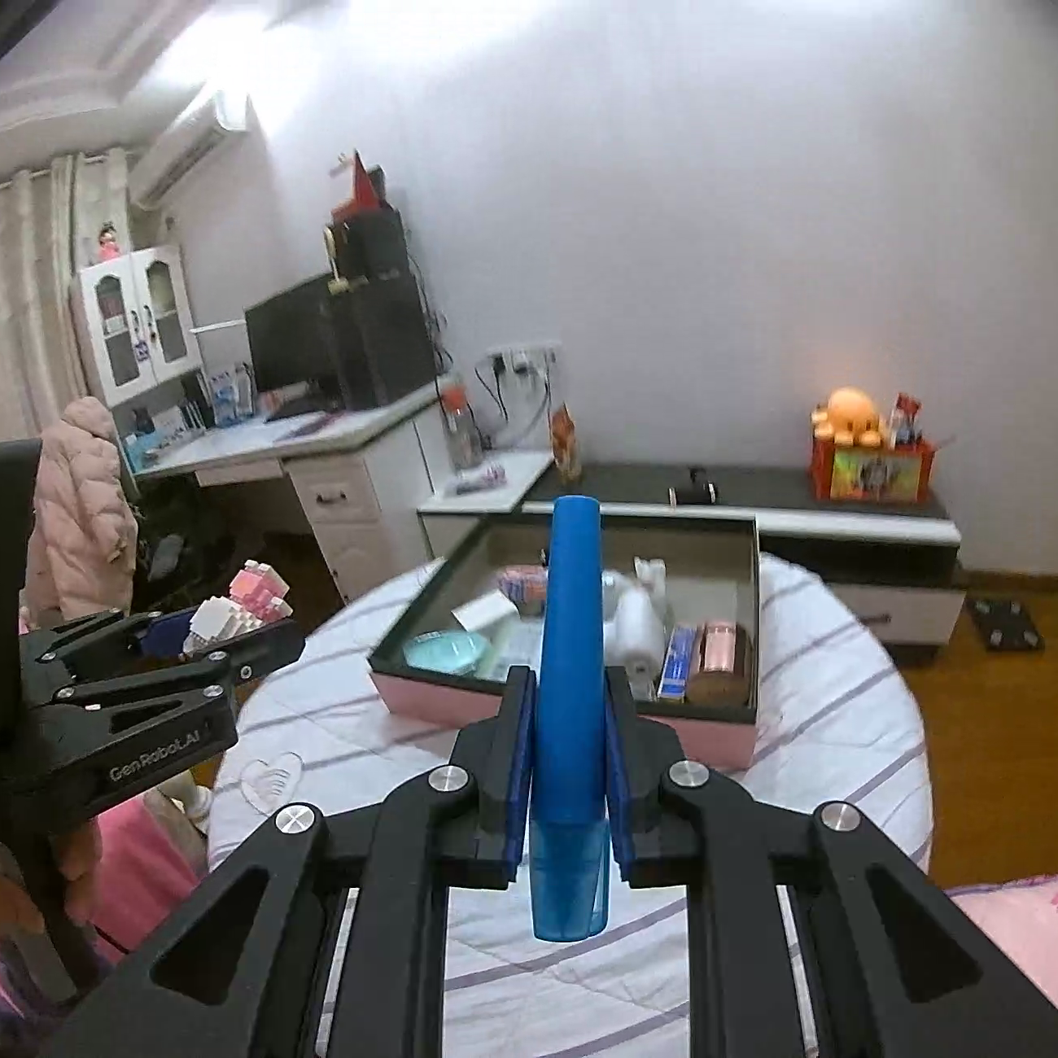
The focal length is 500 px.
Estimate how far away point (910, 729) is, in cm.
27.8
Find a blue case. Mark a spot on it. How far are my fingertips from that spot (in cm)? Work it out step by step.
Where the fingertips would meet: at (566, 695), depth: about 12.9 cm
Blue case: at (569, 652), depth: about 11.4 cm
Forward = object depth - fingertip depth = 11.4 - 12.9 = -1.5 cm
Right of the fingertips: about 0.0 cm
Down from the fingertips: about -1.5 cm
Total distance = sqrt(forward^2 + right^2 + down^2) = sqrt((-1.5)^2 + 0.0^2 + (-1.5)^2) = 2.1 cm
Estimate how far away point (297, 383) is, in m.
1.547
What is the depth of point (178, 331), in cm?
169.2
